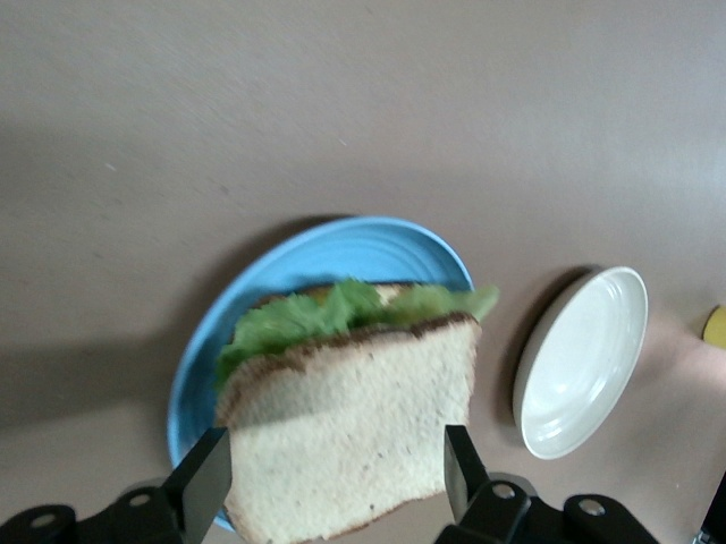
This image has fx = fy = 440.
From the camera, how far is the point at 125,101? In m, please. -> 0.176 meters.
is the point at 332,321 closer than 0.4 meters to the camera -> Yes.
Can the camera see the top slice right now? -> Yes.
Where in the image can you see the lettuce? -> 340,308
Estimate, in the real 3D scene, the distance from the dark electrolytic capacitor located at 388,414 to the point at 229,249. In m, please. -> Not in frame.
